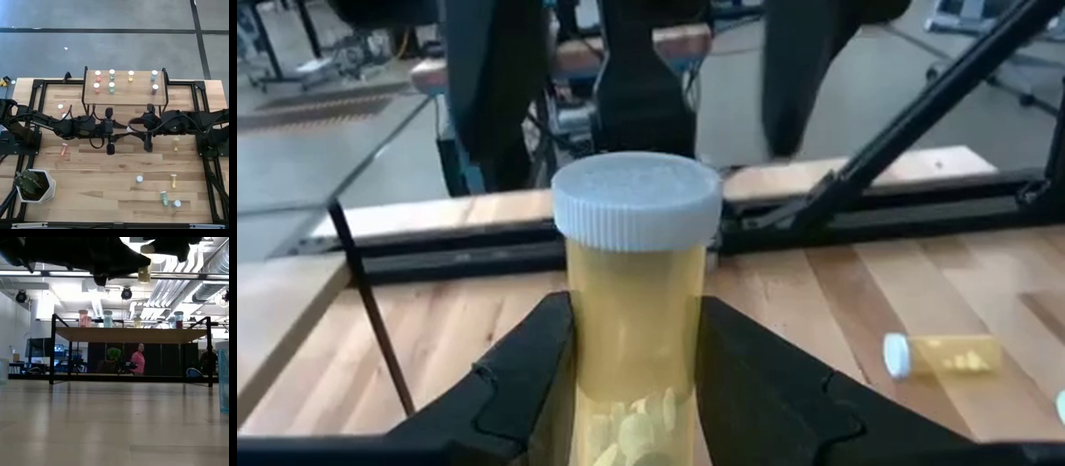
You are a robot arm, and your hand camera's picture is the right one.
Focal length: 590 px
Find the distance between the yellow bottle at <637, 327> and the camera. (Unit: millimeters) 96 mm
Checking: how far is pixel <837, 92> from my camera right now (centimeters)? 333.2 cm
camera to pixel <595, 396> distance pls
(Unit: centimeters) 10.3 cm
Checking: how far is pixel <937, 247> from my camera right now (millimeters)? 520 mm
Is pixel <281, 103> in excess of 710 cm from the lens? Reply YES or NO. NO
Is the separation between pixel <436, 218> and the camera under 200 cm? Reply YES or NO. YES
